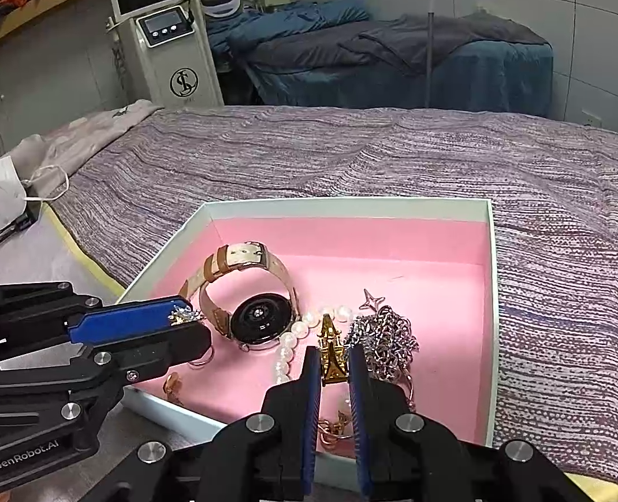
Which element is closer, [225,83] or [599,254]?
[599,254]

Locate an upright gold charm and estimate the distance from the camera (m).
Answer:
(332, 352), 0.141 m

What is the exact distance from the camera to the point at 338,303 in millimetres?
211

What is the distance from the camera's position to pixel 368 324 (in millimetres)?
180

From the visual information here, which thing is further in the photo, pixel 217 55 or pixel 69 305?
pixel 217 55

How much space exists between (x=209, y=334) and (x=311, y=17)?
1825 millimetres

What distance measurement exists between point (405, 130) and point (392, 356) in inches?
11.88

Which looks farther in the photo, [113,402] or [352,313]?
[352,313]

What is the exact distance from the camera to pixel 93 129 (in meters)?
0.66

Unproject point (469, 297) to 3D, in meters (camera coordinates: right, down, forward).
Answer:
(0.091, 0.026, 0.186)

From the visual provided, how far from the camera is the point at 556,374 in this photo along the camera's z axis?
132mm

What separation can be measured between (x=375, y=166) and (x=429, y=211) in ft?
0.50

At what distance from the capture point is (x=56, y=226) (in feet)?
1.29

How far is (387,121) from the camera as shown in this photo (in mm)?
433

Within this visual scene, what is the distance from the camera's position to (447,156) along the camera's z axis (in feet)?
1.03

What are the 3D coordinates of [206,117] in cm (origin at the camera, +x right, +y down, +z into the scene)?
(-18.7, -23.9, 58.9)

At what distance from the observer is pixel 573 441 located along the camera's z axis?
101 mm

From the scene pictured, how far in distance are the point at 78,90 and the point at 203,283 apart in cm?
202.5
